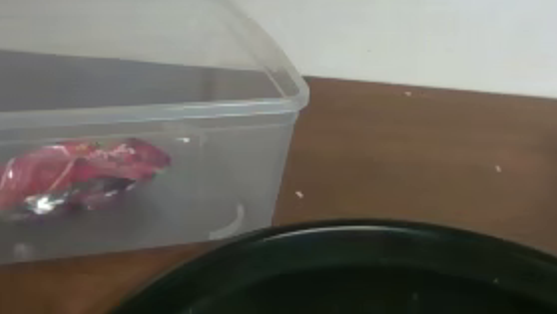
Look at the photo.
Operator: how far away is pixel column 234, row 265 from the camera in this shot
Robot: about 353 mm
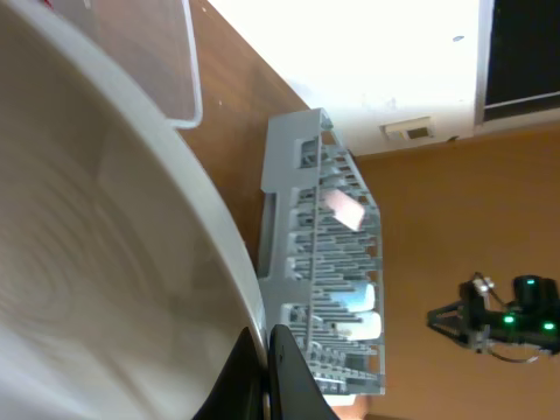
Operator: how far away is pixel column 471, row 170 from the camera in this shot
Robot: about 1112 mm
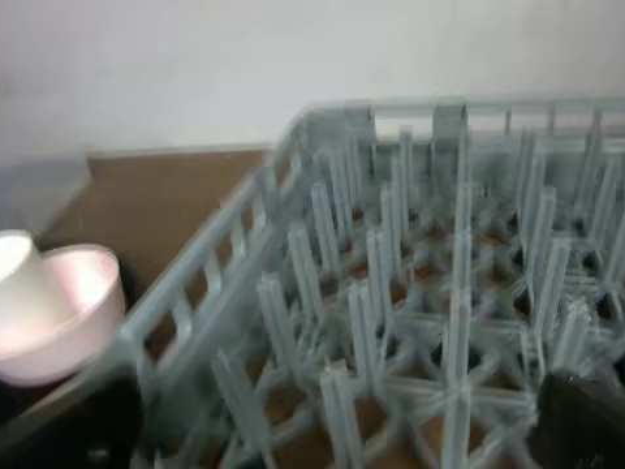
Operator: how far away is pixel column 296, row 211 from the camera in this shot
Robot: about 409 mm
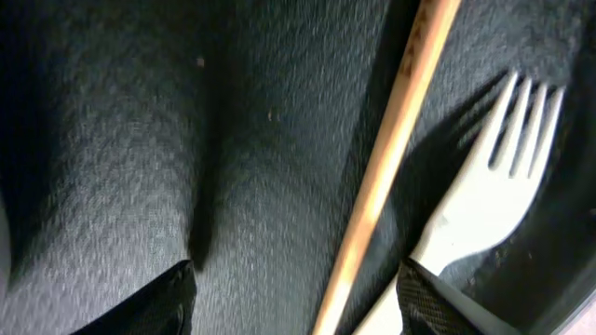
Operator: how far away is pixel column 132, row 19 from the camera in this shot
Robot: about 65 mm
